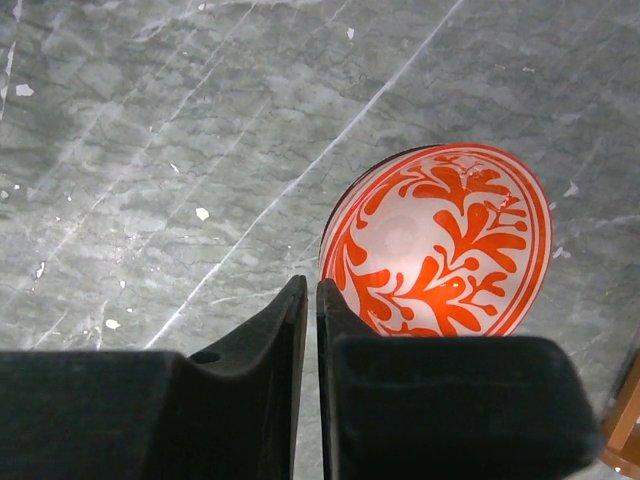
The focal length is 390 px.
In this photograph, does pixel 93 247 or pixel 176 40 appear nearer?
pixel 176 40

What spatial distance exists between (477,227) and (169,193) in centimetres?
17.0

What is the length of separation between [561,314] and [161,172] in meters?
0.28

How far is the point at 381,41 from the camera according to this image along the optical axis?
213mm

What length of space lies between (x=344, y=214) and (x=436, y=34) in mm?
123

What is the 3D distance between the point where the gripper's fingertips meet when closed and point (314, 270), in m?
0.10

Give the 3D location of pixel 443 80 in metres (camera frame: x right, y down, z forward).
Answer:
(0.065, -0.088, 0.221)

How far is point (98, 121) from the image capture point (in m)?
0.21

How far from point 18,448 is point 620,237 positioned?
0.31 metres

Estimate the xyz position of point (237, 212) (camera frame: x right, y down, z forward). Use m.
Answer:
(-0.054, -0.015, 0.234)

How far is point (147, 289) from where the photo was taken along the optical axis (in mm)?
244

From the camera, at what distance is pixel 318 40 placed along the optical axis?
0.21 m

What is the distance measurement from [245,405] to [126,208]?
0.21 metres

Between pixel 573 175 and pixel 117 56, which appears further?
pixel 573 175

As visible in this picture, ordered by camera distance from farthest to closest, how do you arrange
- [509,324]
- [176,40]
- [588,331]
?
1. [588,331]
2. [176,40]
3. [509,324]

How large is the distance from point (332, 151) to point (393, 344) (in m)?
0.20

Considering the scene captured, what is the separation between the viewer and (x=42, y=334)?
24.8 centimetres

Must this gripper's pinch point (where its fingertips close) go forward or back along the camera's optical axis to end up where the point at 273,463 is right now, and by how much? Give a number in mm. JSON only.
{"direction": "back", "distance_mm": 74}

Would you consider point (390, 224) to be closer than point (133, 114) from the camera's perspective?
Yes

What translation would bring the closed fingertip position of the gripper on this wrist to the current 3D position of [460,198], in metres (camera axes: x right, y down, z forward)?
(0.065, -0.035, 0.034)

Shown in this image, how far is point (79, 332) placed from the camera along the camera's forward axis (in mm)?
249

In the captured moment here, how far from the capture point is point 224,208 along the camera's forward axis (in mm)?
233

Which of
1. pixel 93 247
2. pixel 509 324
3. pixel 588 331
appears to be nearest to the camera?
pixel 509 324

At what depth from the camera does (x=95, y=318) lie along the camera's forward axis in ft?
0.81

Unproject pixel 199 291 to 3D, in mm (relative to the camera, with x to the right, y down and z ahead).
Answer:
(-80, 34, 246)

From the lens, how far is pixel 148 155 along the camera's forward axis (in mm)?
222

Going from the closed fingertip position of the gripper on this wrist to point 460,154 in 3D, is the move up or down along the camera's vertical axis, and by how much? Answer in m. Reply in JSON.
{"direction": "up", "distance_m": 0.052}
